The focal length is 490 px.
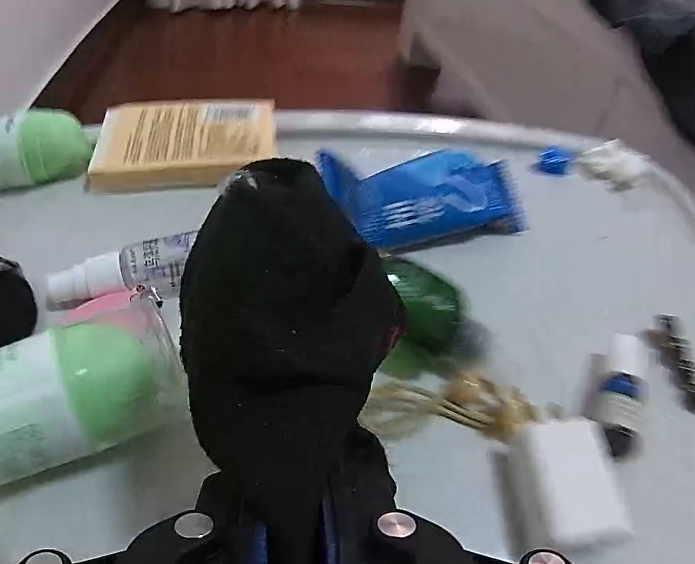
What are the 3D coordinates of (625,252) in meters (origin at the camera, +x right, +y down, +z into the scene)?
(0.186, -0.023, 0.285)

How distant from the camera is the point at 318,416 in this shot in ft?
0.306

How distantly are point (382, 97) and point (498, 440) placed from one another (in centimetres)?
116.2

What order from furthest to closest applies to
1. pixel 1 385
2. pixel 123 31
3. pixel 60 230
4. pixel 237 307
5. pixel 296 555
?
pixel 123 31
pixel 60 230
pixel 1 385
pixel 237 307
pixel 296 555

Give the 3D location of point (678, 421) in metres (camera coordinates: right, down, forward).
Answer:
(0.176, 0.068, 0.203)

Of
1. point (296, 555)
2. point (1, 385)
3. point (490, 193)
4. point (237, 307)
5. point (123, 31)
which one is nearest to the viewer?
point (296, 555)

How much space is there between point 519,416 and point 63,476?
18.4 centimetres

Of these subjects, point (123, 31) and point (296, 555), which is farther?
point (123, 31)

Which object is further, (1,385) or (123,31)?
(123,31)

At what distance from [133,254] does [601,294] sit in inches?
9.81

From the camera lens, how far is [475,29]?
0.911 metres

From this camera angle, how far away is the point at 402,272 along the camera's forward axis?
0.203 meters

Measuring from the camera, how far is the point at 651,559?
0.152 m

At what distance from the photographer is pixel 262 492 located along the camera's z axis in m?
0.082

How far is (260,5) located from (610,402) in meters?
1.917

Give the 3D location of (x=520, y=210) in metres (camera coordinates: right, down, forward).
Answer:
(0.110, -0.046, 0.292)

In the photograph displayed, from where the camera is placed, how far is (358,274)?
111mm

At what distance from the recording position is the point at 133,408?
0.458 ft

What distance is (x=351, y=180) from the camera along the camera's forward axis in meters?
0.233

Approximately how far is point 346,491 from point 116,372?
0.092m

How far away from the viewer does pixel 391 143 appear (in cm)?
31.8

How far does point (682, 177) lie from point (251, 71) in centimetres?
112.8

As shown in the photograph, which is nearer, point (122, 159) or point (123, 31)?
point (122, 159)
